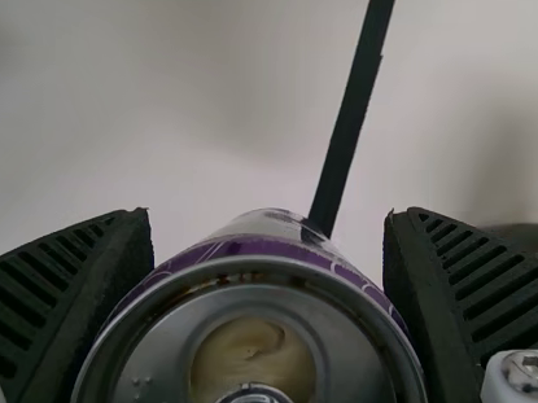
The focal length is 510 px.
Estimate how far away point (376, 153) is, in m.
0.36
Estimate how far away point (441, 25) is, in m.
0.37
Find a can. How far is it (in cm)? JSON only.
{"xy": [254, 372], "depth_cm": 8.1}
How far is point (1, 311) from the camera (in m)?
0.08
